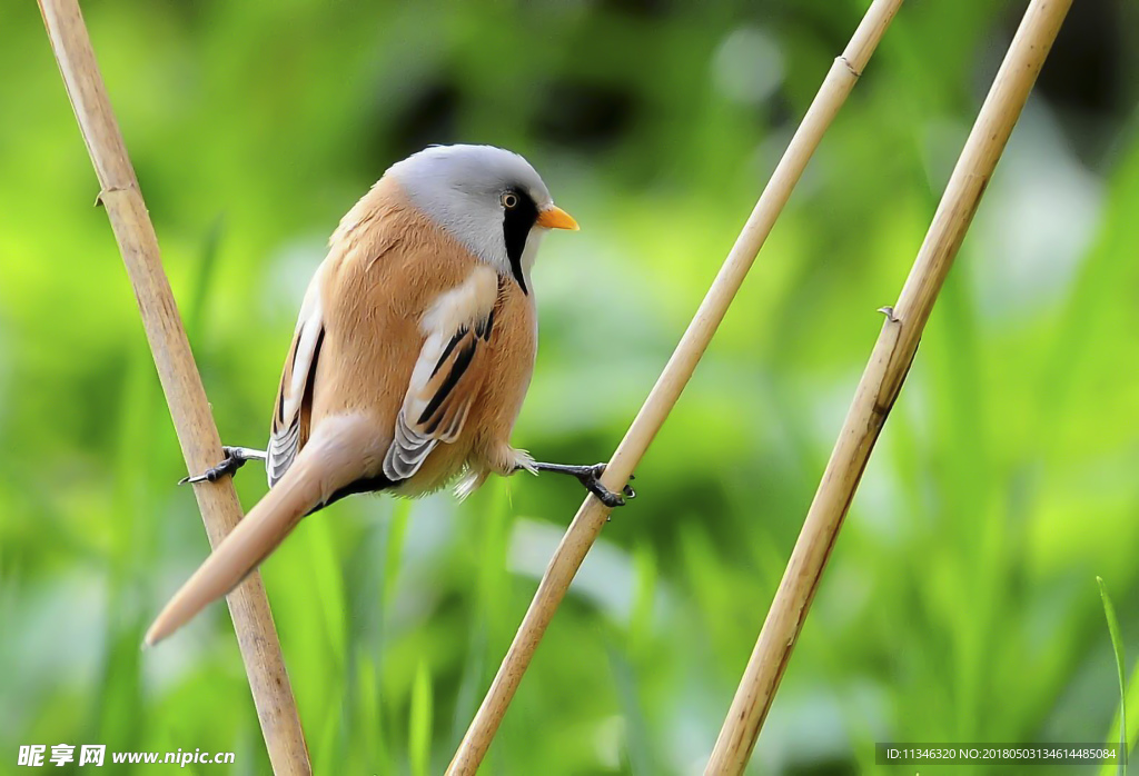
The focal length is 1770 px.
Q1. How far away does the bird @ x=400, y=356 sit from the point where this was shot? Reply in plain English.
A1. The depth is 358 mm.

